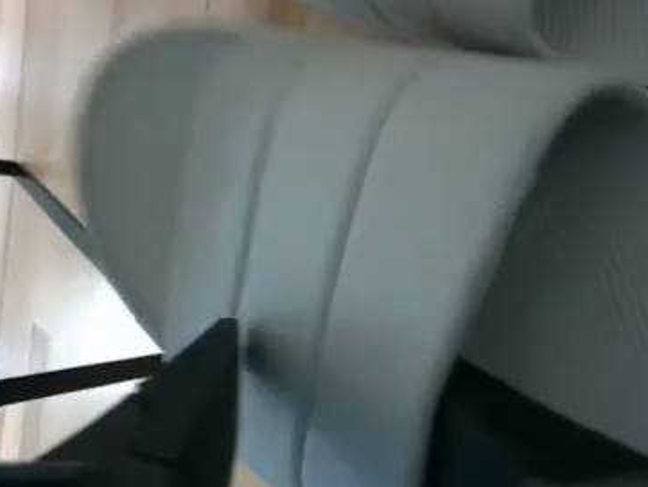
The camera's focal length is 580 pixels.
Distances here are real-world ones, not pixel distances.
The straight-line distance between the spot at (485,468) and the spot at (338,178) is 4.5 cm.
In this image, the depth of the spot at (45,31) is roughly 31.4 cm.
The distance between the camera and the spot at (338,178) comes out to 9.0 cm.
Of the spot at (162,435) and the spot at (428,207), nearest the camera position is the spot at (162,435).
Along the camera's viewing axis, the spot at (334,182) is 9.0 cm out.
The picture puts the spot at (29,49) at a depth of 32.7 cm.
